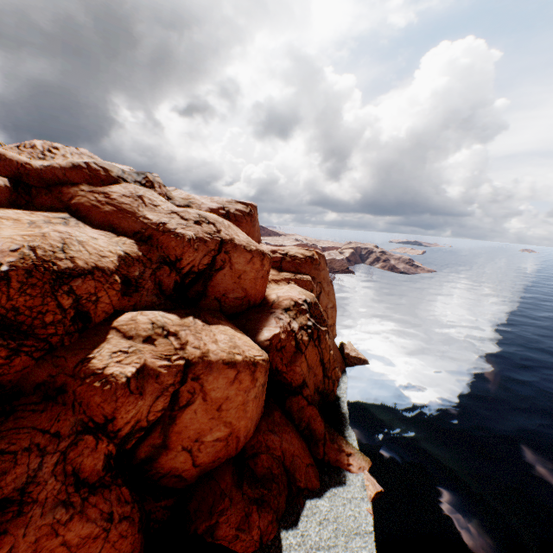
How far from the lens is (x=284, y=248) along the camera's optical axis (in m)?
58.8

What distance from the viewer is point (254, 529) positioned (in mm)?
21344

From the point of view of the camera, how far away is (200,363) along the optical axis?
22.8 meters

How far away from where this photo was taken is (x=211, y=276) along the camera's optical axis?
3350 cm

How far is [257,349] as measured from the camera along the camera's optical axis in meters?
27.6

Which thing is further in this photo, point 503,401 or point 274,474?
point 503,401

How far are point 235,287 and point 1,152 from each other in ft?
86.6

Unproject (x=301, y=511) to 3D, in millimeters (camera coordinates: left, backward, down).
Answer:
(-2220, -24078, 20429)

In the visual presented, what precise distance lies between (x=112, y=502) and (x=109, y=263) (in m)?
16.9

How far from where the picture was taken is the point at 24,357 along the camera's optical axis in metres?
17.7

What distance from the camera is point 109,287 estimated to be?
73.5 ft

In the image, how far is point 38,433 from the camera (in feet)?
53.6

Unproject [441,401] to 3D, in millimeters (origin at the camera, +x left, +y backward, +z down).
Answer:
(-25639, -42844, 19347)

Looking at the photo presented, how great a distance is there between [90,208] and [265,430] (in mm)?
28187

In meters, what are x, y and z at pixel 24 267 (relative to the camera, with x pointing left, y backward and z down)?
(16.17, -17.75, -0.58)

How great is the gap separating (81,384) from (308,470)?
2175cm

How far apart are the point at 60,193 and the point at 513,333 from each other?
9663 cm

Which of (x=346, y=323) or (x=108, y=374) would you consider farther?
(x=346, y=323)

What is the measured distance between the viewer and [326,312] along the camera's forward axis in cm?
5791

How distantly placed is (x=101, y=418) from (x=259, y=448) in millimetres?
14144

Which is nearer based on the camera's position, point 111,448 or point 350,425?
point 111,448

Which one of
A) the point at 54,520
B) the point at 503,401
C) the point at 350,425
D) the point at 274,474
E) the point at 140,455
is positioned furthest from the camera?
the point at 503,401

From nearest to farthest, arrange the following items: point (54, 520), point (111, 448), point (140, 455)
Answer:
point (54, 520) → point (111, 448) → point (140, 455)
